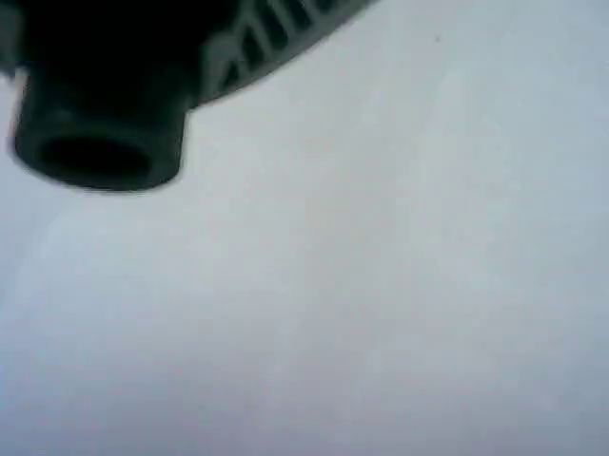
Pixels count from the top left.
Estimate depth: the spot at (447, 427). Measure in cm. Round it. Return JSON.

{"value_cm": 23}

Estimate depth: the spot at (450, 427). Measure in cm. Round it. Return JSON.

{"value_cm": 23}

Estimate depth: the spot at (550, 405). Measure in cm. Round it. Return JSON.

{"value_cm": 22}

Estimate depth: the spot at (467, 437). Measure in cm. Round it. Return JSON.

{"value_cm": 23}

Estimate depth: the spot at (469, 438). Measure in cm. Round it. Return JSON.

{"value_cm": 23}

